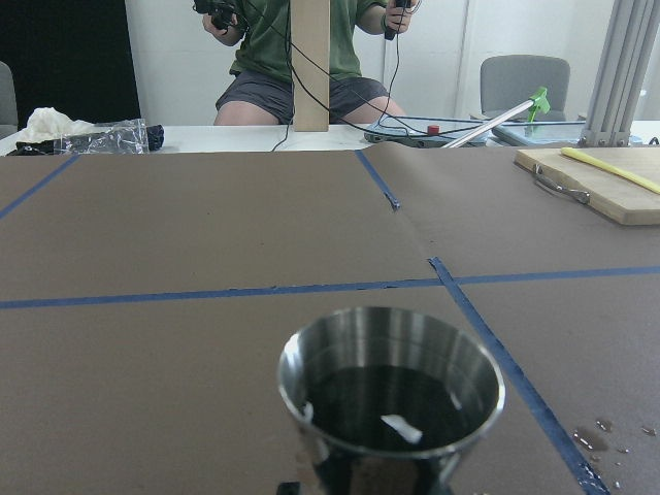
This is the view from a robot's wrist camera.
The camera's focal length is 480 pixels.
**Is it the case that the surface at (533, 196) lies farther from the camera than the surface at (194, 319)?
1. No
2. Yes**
2

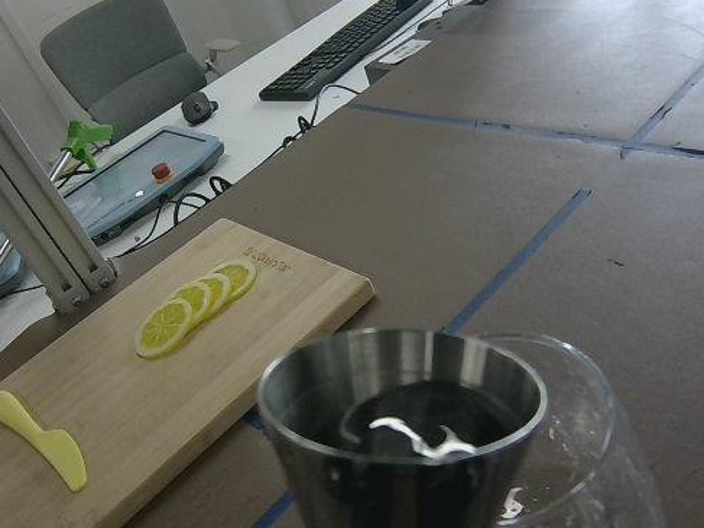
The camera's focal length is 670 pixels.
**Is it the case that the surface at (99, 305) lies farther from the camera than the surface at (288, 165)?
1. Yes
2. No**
2

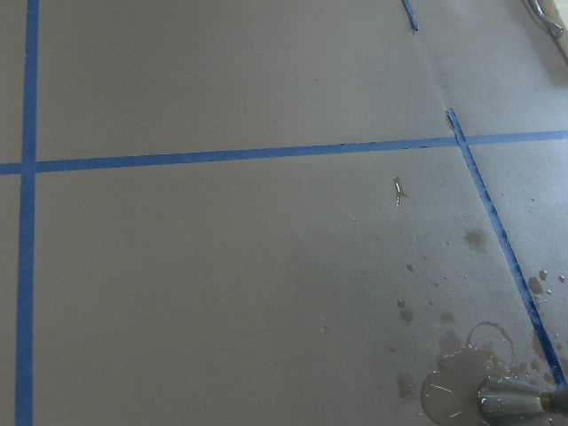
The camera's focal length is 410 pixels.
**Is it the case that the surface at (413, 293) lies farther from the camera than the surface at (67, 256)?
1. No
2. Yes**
2

